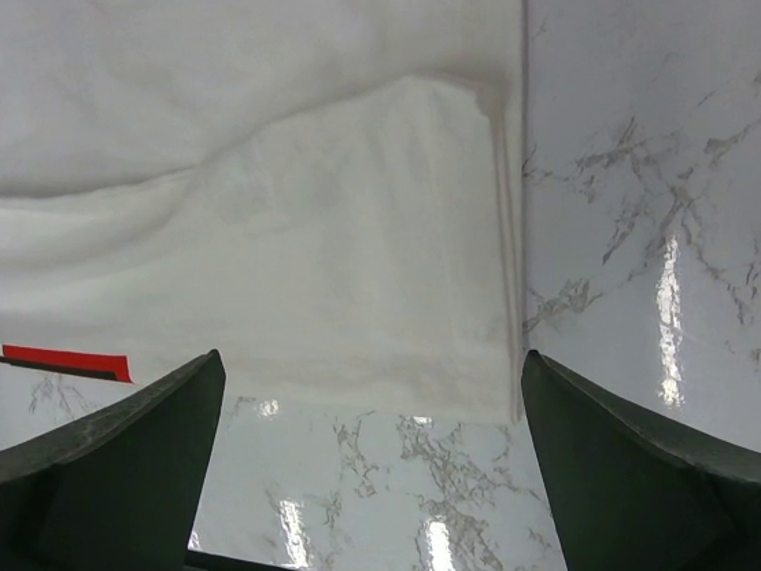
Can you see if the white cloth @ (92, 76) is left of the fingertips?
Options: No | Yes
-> Yes
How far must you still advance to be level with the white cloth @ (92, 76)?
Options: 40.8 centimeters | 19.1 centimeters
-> 19.1 centimeters
